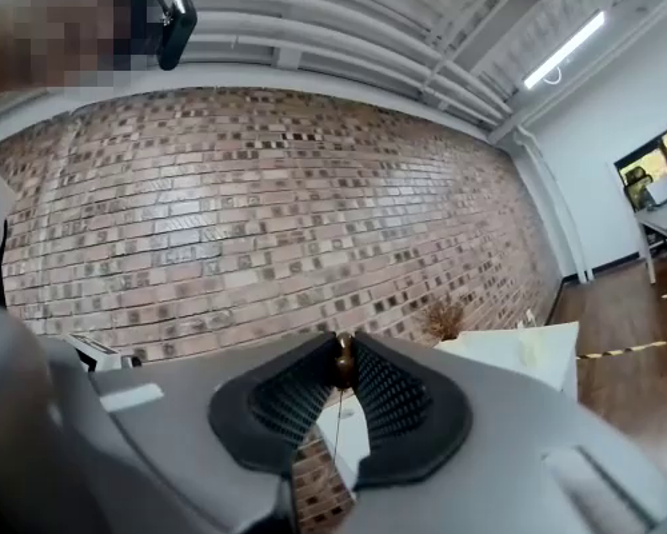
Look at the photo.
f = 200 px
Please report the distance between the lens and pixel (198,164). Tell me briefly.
69.1 cm from the camera.
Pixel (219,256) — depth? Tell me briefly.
66.9 cm or so.
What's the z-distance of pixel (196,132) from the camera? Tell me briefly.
70.6 cm, roughly.
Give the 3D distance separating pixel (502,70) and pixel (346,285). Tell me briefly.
Around 324.5 cm.
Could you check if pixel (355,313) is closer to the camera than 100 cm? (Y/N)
Y
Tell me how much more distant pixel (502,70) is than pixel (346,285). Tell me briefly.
47.2 cm behind.
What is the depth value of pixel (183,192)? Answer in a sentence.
Its depth is about 65.4 cm.
